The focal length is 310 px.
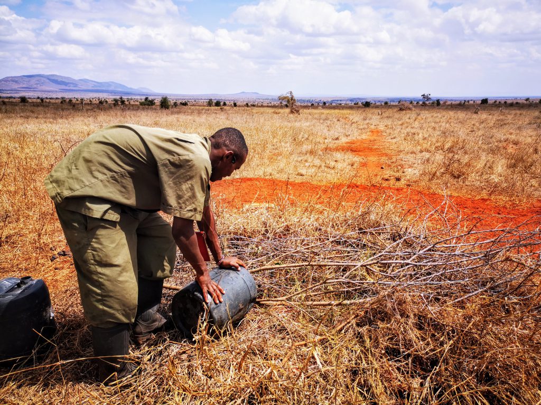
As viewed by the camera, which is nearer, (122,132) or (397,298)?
(122,132)

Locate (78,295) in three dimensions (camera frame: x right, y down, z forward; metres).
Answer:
(-1.72, 0.83, 2.76)

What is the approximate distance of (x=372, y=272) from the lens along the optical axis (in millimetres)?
2869

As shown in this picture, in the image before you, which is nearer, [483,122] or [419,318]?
[419,318]

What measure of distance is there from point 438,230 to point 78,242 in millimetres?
3150

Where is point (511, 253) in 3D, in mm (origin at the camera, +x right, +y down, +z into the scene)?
(2468, 527, 3150)

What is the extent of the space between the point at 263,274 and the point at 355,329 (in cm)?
94

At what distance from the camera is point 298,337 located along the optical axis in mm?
2201

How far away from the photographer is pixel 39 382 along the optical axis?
1.88 m

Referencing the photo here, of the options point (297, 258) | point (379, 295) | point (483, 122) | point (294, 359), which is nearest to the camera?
point (294, 359)

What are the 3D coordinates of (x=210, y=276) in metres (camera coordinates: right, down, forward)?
(-0.43, 0.53, 2.23)

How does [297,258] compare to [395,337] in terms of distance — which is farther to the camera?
[297,258]

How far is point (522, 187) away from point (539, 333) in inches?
196

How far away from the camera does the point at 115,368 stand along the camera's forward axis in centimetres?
188

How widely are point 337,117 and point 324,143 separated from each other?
1397cm

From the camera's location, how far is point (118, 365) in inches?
73.0

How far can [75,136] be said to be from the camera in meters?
9.79

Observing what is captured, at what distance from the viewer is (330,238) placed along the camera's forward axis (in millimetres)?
3078

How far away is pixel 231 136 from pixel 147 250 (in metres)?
0.96

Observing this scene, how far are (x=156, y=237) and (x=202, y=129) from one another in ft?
38.1

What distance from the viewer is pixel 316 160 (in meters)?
8.34

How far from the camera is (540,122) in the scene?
16.9 metres

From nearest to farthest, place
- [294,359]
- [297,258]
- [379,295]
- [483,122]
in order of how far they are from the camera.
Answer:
[294,359], [379,295], [297,258], [483,122]
